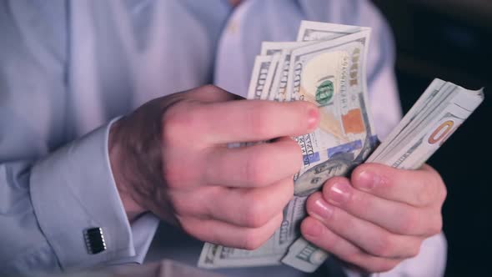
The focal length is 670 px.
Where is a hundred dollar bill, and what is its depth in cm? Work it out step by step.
Location: (318, 145)
Edge pixels: (258, 265), (351, 27)
Span in the image = √((351 − 258)² + (265 − 27)²) = 256 px
Real span ≈ 14.5 cm
Distance = focal length × real span ÷ span in the image = 670 × 14.5 ÷ 256 = 37.9 cm
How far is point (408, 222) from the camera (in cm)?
39.7
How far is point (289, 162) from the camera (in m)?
0.33
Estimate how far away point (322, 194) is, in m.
0.39
